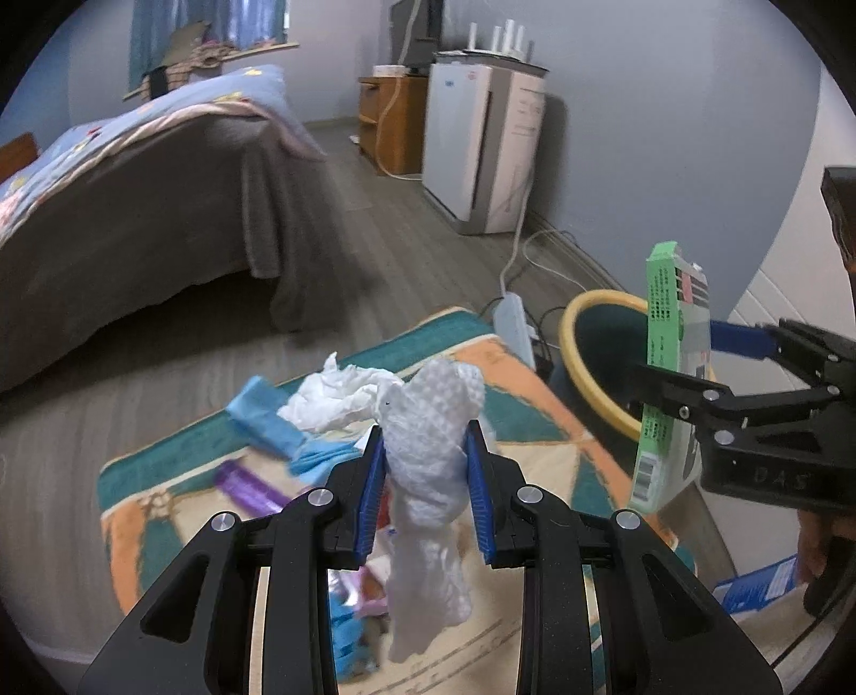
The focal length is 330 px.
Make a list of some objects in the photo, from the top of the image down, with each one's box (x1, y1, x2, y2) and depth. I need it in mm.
1. white air purifier: [423, 54, 547, 234], 730 mm
2. wooden cabinet: [359, 76, 429, 175], 1161 mm
3. yellow-rimmed trash bin: [549, 290, 647, 475], 468 mm
4. white power strip: [493, 292, 536, 370], 692 mm
5. white crumpled tissue: [378, 358, 485, 662], 109 mm
6. blue cloth: [226, 376, 361, 486], 254 mm
7. purple wrapper: [215, 460, 291, 517], 218 mm

